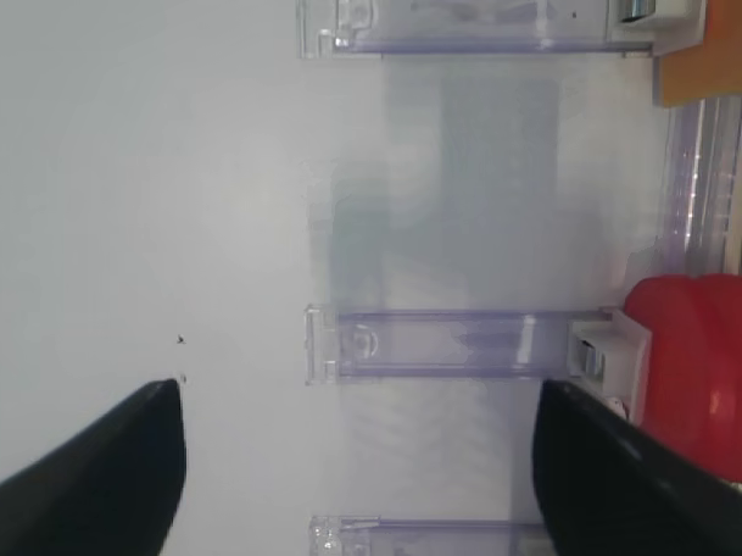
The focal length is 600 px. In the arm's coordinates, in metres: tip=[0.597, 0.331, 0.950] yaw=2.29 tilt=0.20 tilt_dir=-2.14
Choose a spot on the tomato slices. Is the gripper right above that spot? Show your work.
Tomato slices: at (693, 366)
Going straight down, the gripper lands at: (371, 262)
Offset right in the picture ≈ 0.115 m
Offset up in the picture ≈ -0.025 m
Picture right, in the arm's axes = (cos(yaw), sin(yaw)) = (cos(2.29), sin(2.29)) = (-0.659, 0.752)
Picture up, in the arm's axes = (-sin(yaw), cos(yaw)) = (-0.752, -0.659)
Move = offset right × picture right + offset up × picture up = 0.115 × (-0.659, 0.752) + (-0.025) × (-0.752, -0.659) = (-0.057, 0.103) m
Target = tip + move = (0.597, 0.331) + (-0.057, 0.103) = (0.540, 0.434) m
Distance to move = √((-0.057)² + 0.103²) = 0.118 m
Lined up (within 0.02 m)? 0.118 ≥ 0.02, so no
